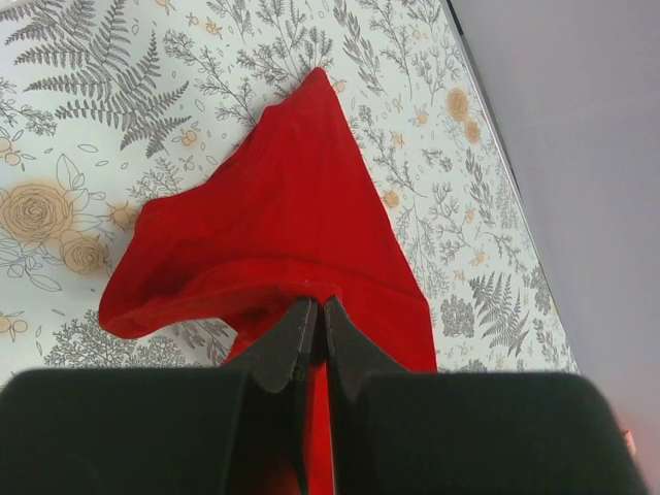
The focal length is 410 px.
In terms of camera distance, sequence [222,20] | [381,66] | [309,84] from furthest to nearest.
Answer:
[381,66] → [309,84] → [222,20]

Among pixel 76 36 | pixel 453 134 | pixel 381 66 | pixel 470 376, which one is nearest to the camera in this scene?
pixel 470 376

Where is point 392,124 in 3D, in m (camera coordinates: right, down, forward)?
(0.077, -0.138, 0.441)

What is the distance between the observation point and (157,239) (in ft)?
1.013

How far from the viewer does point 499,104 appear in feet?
1.760

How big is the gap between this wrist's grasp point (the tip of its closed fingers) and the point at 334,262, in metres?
0.250

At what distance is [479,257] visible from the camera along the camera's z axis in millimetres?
522

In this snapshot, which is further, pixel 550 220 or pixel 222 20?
pixel 550 220

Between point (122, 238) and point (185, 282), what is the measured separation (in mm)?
57

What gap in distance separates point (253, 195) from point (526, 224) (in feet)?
1.380

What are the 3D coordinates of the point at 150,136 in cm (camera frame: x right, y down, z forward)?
(-13.4, -8.9, 31.3)

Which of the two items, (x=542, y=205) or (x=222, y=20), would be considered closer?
(x=222, y=20)

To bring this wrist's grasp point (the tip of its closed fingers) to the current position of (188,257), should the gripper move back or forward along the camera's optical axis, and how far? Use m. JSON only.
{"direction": "forward", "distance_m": 0.176}

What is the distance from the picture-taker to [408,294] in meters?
0.448

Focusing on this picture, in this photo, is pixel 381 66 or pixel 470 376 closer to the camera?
pixel 470 376

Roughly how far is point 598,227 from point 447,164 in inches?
9.19

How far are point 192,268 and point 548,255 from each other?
0.525 metres

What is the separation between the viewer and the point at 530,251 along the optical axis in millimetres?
584

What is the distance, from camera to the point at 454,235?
497 mm

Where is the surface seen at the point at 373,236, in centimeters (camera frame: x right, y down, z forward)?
(5.4, -1.5, 42.2)

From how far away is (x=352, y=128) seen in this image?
0.413 metres

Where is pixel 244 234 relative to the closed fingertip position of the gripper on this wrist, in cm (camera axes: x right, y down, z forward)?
(-6.5, -3.2, 20.1)

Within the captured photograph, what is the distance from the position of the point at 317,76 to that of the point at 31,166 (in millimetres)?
247

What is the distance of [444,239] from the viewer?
19.21 inches

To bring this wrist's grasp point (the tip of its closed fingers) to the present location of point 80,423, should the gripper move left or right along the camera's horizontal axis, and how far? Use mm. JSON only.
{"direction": "left", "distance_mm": 17}

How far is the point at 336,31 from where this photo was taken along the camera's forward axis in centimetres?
40.1

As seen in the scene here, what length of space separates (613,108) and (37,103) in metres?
0.550
